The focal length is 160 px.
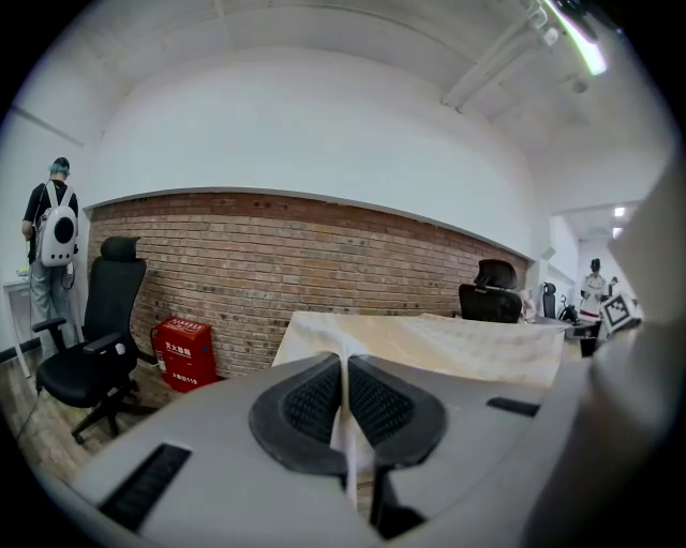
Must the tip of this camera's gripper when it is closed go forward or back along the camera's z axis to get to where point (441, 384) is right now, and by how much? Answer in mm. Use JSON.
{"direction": "back", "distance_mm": 49}

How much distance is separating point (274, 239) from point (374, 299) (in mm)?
800

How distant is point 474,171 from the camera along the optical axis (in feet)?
3.602

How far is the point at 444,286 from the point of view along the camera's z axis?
4.121 ft

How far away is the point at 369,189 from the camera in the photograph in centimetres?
94.3

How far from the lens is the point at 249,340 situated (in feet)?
3.305

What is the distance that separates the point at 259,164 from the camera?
811 mm

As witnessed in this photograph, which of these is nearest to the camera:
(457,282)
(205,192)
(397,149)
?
(205,192)

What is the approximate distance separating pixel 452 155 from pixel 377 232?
1.000 m

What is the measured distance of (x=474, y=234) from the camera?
1.159 metres

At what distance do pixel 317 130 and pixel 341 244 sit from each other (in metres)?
0.792

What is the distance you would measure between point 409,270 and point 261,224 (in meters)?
1.111

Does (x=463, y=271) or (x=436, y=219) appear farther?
(x=463, y=271)

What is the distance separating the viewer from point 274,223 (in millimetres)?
993

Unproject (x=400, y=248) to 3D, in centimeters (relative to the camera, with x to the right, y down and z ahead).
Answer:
(43.1, -18.3, 115.7)

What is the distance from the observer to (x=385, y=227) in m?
1.125

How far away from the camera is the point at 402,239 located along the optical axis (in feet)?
3.792

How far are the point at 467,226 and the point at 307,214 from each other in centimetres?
126.6

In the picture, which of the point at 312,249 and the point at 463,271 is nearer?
the point at 312,249

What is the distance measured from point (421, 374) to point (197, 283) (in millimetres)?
1355

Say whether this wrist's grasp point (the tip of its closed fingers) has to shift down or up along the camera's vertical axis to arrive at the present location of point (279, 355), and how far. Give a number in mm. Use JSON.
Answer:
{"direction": "down", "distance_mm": 195}

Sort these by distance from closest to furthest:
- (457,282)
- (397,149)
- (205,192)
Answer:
(205,192), (397,149), (457,282)

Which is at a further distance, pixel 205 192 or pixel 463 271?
pixel 463 271

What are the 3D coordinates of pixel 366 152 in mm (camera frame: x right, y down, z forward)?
(156, -797, 915)

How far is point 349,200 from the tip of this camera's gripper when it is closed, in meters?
0.970

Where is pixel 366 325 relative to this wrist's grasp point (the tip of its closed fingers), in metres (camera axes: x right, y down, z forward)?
(0.114, 0.216, 0.693)

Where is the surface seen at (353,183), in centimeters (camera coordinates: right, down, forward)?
(6.7, -55.5, 92.1)
